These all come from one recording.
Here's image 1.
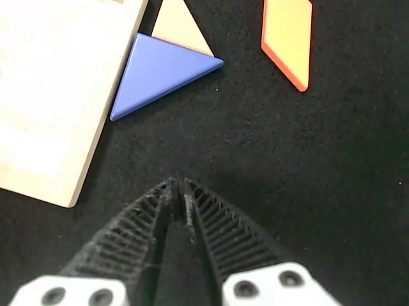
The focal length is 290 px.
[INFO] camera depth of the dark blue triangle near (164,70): 0.151 metres
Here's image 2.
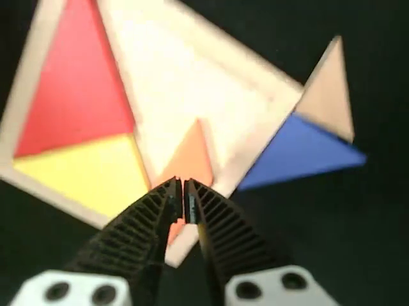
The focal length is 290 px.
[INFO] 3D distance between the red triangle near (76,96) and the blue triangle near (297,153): 0.115 metres
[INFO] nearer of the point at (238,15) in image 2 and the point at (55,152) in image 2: The point at (238,15) in image 2
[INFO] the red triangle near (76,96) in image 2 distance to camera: 0.145 metres
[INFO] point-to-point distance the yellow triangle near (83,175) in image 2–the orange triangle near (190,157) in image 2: 0.062 metres
